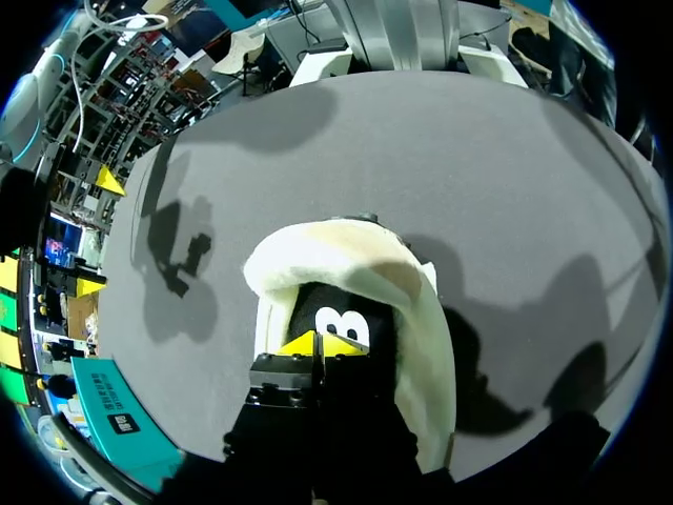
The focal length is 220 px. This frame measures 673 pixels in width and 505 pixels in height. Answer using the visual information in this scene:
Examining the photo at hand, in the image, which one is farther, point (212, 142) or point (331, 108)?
point (212, 142)

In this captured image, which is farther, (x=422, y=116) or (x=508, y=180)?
(x=422, y=116)

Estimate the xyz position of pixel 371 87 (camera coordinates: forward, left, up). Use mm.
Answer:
(215, -53, 201)

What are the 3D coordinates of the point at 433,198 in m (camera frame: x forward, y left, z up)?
(0.162, -0.085, 0.043)

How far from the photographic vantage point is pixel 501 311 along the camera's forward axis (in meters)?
0.123

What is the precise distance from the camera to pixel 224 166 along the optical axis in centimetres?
26.7

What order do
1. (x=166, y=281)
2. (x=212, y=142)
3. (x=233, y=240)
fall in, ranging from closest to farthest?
1. (x=233, y=240)
2. (x=166, y=281)
3. (x=212, y=142)

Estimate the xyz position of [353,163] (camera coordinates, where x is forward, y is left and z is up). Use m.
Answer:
(0.196, -0.023, 0.082)

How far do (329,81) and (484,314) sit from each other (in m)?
0.324

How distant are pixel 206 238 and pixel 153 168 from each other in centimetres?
38.4

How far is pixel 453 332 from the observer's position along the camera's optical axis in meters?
0.134

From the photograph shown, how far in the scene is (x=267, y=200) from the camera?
0.221 metres

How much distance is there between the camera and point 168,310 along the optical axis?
0.246 metres

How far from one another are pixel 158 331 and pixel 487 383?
0.402 metres

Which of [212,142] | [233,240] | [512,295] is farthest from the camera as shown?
[212,142]

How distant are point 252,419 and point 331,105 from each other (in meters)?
0.290

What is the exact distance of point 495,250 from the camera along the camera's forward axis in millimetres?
135

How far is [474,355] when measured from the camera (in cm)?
12.3

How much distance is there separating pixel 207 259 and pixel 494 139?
13.24 inches

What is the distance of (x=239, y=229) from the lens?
0.741ft

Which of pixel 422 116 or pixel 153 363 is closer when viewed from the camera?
pixel 422 116

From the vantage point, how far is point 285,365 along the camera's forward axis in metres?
0.077

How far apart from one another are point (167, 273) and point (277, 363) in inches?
11.21
